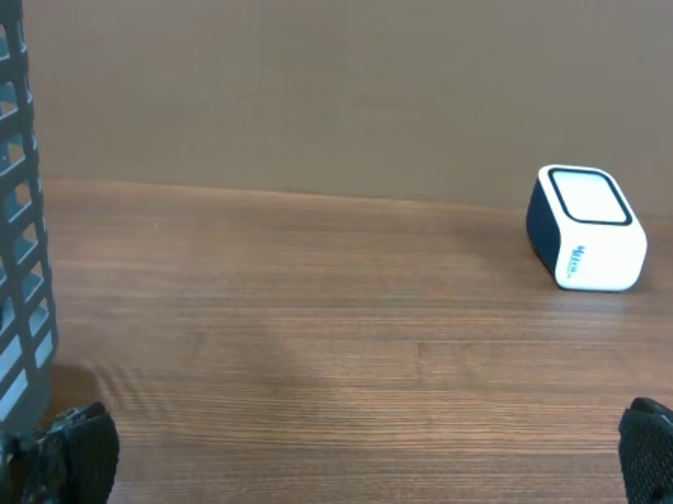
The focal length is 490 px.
How far to go forward till I'm level with the scanner?
~0.356 m

Relative to where the hand is now, is the scanner left or right?
right

